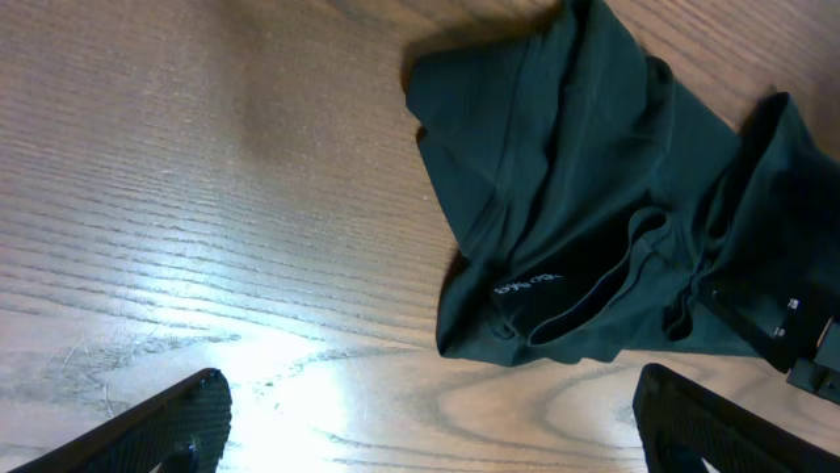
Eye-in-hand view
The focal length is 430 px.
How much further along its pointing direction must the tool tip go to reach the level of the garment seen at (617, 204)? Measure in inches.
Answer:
7.9 inches
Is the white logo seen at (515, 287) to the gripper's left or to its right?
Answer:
right
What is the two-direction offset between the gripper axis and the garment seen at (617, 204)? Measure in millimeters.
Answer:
right: 133 millimeters and down: 36 millimeters
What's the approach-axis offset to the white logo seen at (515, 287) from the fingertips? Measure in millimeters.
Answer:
170 millimeters
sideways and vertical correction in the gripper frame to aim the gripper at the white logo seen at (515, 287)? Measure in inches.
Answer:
right: 2.4 inches and down: 3.3 inches
